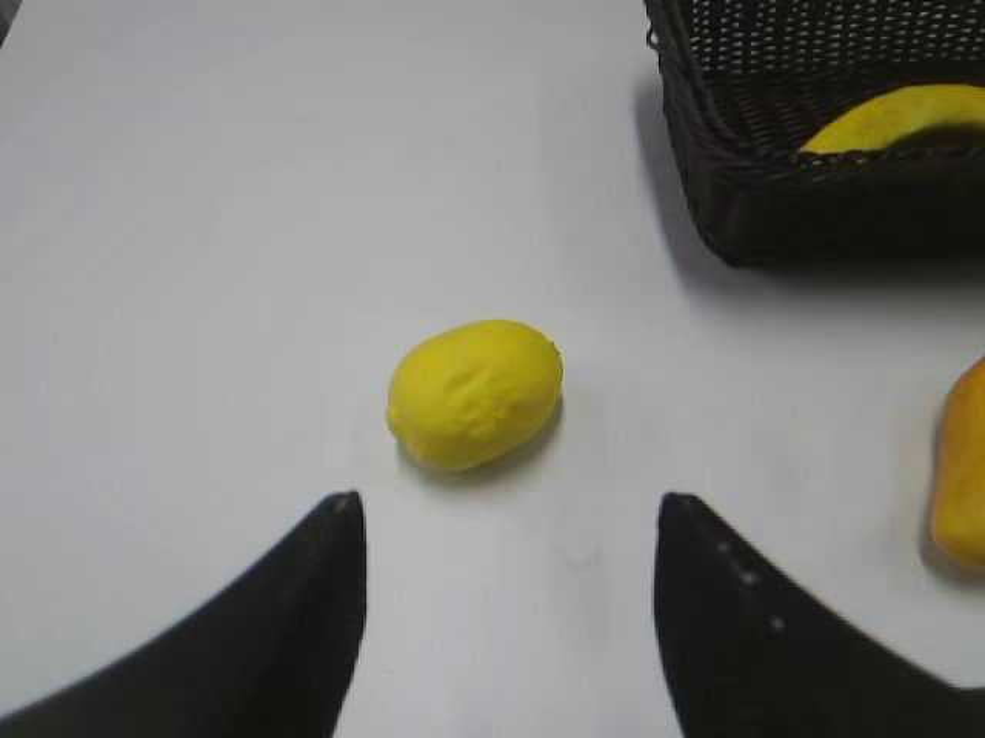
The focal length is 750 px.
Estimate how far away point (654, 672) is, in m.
0.316
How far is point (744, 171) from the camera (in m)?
0.346
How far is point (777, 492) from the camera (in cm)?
35.7
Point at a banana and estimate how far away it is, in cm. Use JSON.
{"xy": [899, 120], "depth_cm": 40.7}
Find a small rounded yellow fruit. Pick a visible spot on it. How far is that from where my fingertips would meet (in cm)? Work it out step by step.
Where the fingertips would meet: pixel (510, 551), depth: about 12.0 cm
Small rounded yellow fruit: pixel (474, 394), depth: about 32.4 cm
Forward = object depth - fingertip depth = 32.4 - 12.0 = 20.4 cm
Right of the fingertips: about -1.2 cm
Down from the fingertips: about -1.2 cm
Distance = sqrt(forward^2 + right^2 + down^2) = sqrt(20.4^2 + (-1.2)^2 + (-1.2)^2) = 20.5 cm
